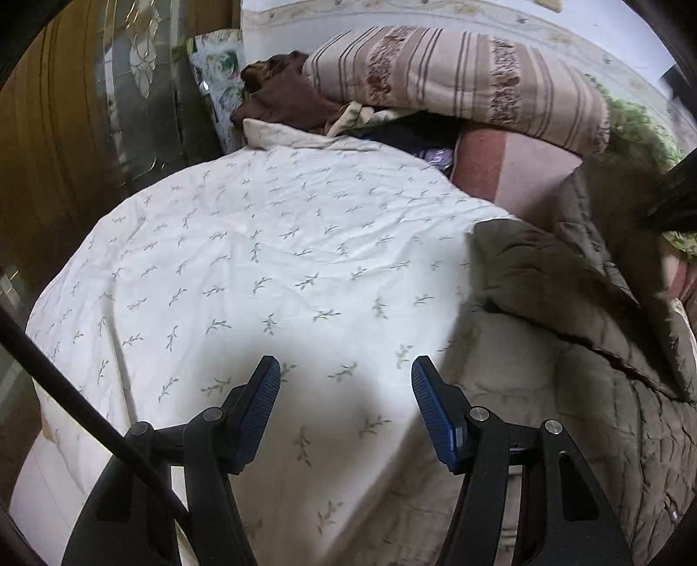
Which object, the point at (x=173, y=431) or the point at (x=469, y=158), has more distance to the camera?
1) the point at (x=173, y=431)
2) the point at (x=469, y=158)
2)
What's the distance to the point at (x=375, y=271) from the camera position?
1) 29 centimetres
2) 17 centimetres
1)
From where this photo was taken, how far away is the point at (x=269, y=120)?
1) 55 centimetres
2) 31 centimetres
1)
What's the depth to the point at (x=147, y=149)?
1) 31 centimetres
2) 62 centimetres
3) 126 centimetres
2)
If you measured from the camera, would the point at (x=557, y=186) or the point at (x=236, y=486) be closer?
1) the point at (x=557, y=186)
2) the point at (x=236, y=486)
2)
Work out how far the point at (x=236, y=486) is from the point at (x=269, y=120).
1) 335 centimetres
2) 71 centimetres
3) 33 centimetres
4) 154 centimetres
2)
